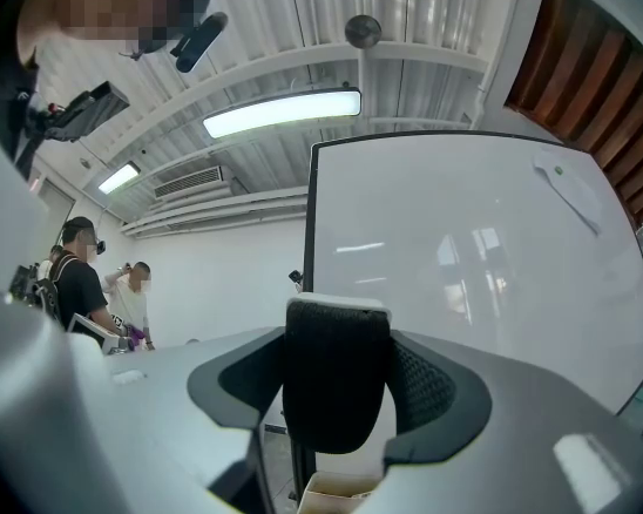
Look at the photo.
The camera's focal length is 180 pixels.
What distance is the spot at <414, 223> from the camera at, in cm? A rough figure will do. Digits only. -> 30
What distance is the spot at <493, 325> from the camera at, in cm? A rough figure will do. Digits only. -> 21
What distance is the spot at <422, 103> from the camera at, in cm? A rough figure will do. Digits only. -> 104
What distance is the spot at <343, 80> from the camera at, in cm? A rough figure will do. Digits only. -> 99
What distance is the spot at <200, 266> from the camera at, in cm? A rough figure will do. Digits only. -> 247
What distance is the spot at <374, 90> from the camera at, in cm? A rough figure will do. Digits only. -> 103
